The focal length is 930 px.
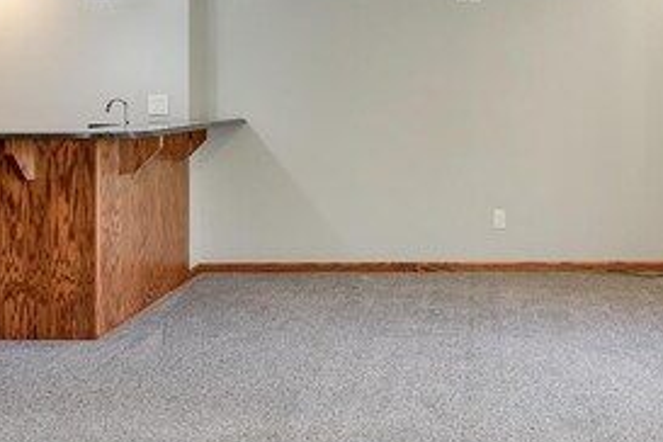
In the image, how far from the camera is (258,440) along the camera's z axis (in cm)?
349

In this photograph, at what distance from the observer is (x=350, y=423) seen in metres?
3.59

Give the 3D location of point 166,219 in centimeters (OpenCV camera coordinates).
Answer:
(-99, -3, 608)

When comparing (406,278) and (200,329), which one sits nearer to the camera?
(200,329)

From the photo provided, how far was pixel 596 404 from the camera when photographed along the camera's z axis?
3.64 metres

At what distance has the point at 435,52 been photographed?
6.20 metres

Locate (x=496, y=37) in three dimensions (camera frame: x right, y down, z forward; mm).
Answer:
(1101, -1229, 6105)

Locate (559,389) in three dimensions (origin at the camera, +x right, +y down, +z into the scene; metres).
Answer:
(0.94, 0.70, 3.85)

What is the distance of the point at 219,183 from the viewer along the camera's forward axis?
6551mm

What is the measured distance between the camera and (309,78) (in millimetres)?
6378

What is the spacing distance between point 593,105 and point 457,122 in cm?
93

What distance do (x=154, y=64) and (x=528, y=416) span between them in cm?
375

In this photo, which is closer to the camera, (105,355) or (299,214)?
(105,355)

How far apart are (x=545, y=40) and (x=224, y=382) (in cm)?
322

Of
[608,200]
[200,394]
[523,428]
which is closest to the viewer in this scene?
[523,428]

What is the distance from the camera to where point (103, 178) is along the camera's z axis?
198 inches

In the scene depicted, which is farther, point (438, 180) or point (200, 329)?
point (438, 180)

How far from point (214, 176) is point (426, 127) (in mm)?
1461

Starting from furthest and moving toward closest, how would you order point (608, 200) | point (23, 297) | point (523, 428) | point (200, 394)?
point (608, 200) > point (23, 297) > point (200, 394) > point (523, 428)

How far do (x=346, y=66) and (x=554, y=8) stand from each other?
1.47 m

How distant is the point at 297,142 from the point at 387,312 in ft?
5.32

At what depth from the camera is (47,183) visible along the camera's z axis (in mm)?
4991

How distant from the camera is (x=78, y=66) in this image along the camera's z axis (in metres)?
6.39
